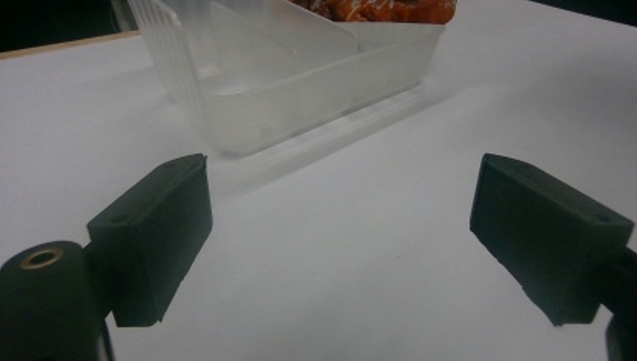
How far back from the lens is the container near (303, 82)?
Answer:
About 22.3 centimeters
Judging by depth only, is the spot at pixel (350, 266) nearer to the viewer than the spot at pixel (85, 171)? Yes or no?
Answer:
Yes
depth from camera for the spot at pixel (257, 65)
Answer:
About 28.4 centimeters
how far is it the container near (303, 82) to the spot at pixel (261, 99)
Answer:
About 3.1 centimeters
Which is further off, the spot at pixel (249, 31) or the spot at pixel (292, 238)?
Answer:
The spot at pixel (249, 31)
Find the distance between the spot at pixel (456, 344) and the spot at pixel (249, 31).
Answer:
About 26.1 centimeters
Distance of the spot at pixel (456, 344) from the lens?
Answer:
About 14.3 centimeters
